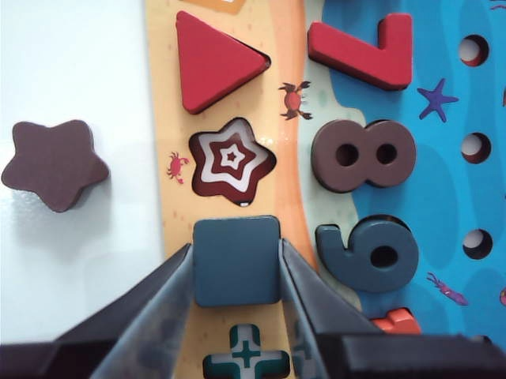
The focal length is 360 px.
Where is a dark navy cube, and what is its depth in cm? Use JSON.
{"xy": [236, 264], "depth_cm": 11.3}
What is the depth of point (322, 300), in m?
0.076
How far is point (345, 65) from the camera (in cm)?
14.3
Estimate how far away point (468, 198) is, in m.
0.158
